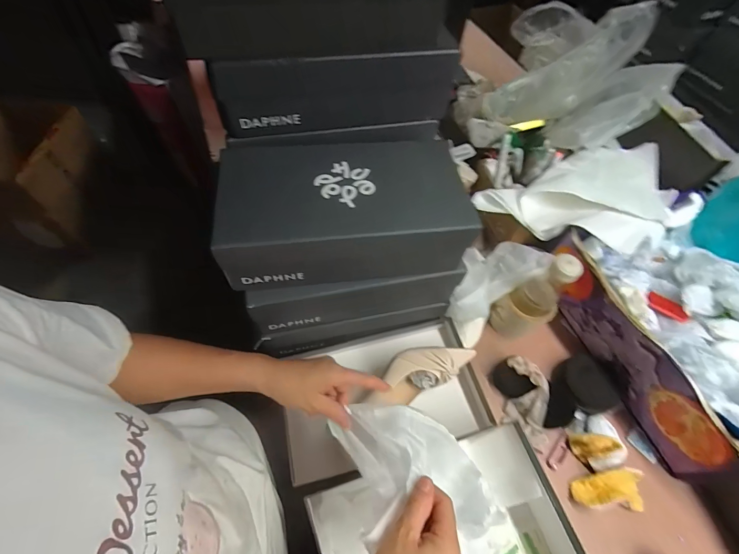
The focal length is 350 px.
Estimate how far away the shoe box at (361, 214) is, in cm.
45.7
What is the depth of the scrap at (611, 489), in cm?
49.8
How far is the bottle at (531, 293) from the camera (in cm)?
57.5
